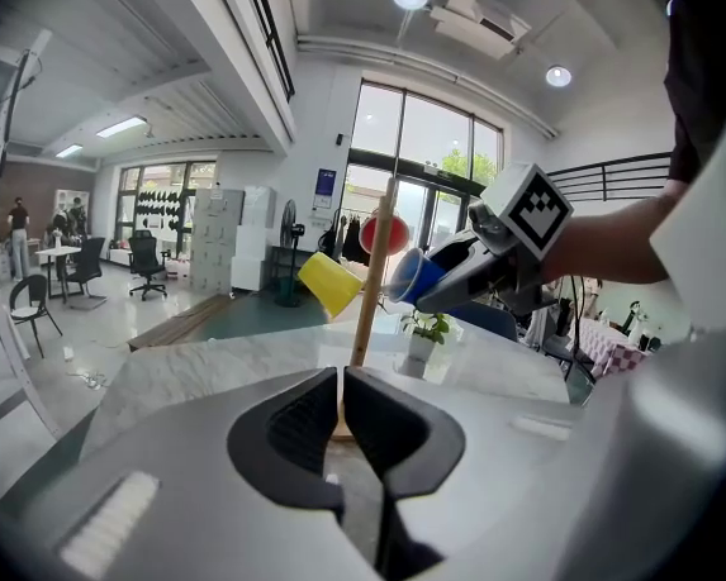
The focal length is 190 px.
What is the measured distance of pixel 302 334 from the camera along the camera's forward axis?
0.514 meters

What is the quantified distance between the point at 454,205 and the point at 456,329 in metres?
3.958

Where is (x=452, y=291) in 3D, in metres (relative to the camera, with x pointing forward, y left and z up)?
(0.192, -0.094, -0.002)

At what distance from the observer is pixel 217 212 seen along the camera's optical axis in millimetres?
2376

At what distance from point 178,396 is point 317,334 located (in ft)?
1.206

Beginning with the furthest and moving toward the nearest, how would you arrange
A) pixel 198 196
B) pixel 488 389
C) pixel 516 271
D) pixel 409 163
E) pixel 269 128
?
1. pixel 409 163
2. pixel 198 196
3. pixel 269 128
4. pixel 488 389
5. pixel 516 271

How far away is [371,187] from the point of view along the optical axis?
11.125 feet

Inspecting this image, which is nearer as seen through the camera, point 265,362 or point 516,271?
point 516,271

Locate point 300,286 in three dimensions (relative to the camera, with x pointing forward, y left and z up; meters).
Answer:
(3.077, 1.035, 0.057)

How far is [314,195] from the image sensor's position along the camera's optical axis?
2.986 m

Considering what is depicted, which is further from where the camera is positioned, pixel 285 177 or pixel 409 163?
pixel 409 163

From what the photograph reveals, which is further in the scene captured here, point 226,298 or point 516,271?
point 226,298

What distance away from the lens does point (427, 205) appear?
3.702 m

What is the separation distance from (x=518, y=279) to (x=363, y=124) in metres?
4.286

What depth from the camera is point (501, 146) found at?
3514mm

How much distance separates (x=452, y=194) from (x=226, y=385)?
15.302 feet

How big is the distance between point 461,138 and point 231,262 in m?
5.384

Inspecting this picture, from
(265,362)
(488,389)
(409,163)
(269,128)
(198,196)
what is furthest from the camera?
(409,163)

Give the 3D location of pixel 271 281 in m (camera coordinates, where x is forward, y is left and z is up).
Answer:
(3.094, 1.587, 0.141)

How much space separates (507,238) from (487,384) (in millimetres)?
445

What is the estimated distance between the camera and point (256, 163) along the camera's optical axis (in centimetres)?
265.1

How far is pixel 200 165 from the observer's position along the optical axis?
102.32 inches

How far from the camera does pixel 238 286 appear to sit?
2.695m
